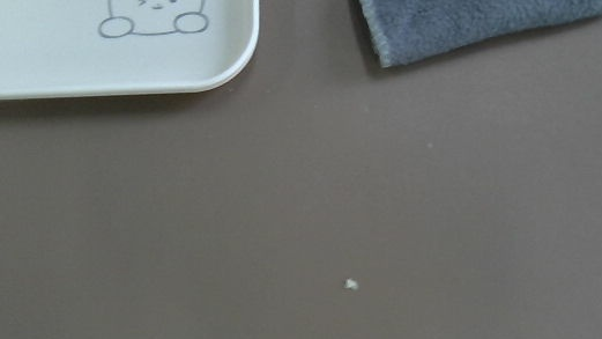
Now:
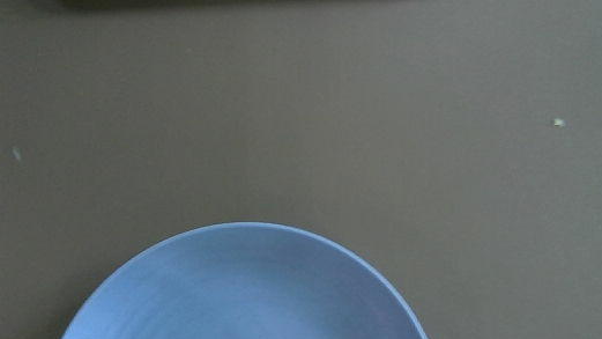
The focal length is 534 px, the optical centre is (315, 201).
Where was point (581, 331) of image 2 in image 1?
out of view
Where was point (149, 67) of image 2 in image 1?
out of view
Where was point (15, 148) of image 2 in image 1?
out of view
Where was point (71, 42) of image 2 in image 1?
out of view
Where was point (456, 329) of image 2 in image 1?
out of view
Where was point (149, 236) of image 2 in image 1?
out of view
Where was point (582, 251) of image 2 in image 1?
out of view
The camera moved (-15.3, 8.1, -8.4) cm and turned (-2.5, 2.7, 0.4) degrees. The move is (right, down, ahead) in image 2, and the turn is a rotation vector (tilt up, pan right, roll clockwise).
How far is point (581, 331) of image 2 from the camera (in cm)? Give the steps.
In image 1: out of view, so can't triangulate
Depth: about 33.1 cm
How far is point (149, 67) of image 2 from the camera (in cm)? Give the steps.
In image 1: out of view, so can't triangulate
Depth: about 35.6 cm
